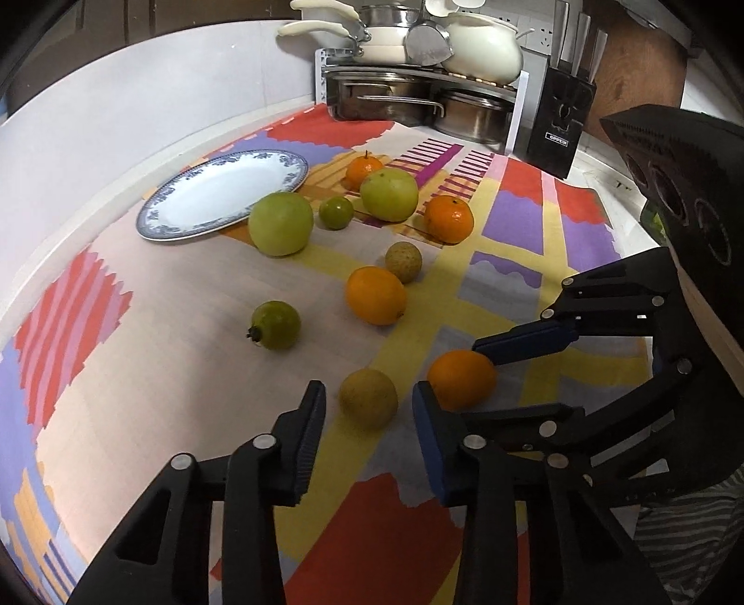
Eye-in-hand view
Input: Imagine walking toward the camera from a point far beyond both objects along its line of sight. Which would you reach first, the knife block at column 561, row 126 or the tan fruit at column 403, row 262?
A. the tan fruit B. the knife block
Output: B
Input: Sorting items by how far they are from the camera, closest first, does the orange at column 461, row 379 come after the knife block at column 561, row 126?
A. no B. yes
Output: A
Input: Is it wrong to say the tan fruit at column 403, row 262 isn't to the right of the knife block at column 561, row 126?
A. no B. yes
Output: A
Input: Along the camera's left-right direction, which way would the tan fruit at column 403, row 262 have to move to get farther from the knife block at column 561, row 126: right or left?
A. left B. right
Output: A
